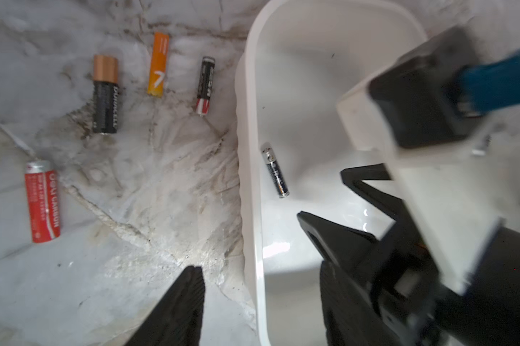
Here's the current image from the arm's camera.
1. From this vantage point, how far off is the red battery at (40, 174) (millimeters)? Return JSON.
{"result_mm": 145}
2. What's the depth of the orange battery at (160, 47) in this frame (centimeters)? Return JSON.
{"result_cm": 16.7}
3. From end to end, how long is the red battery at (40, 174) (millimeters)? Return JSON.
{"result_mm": 47}
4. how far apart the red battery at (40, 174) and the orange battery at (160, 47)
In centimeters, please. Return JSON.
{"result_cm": 10.3}
